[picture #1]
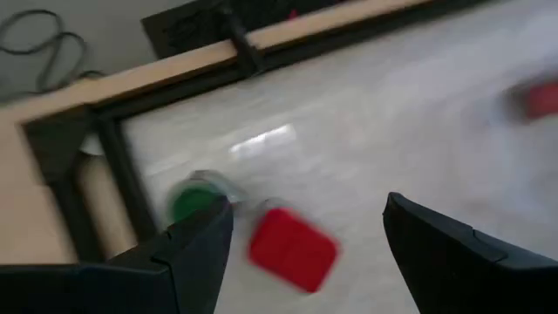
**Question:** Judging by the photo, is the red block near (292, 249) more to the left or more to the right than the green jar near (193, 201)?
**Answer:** right

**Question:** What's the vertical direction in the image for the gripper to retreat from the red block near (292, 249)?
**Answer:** up

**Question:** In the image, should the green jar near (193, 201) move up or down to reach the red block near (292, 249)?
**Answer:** down

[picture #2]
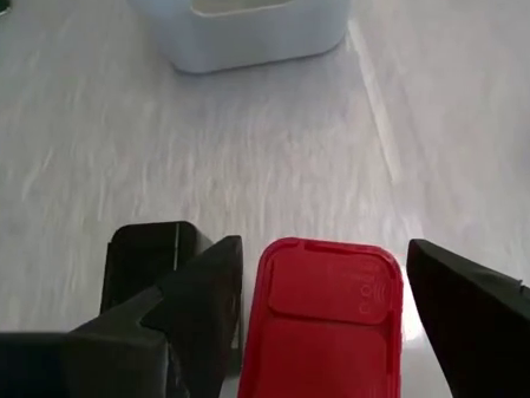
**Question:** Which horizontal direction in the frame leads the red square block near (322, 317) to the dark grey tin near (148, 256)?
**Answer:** left

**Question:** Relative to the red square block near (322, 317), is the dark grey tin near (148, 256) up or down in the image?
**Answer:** up

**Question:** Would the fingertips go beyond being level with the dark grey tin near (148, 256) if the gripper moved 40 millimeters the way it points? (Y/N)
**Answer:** Y

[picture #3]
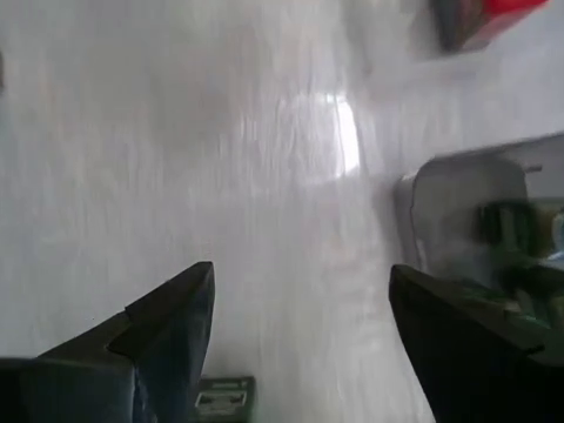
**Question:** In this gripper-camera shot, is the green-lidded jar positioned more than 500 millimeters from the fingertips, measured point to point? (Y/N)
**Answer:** N

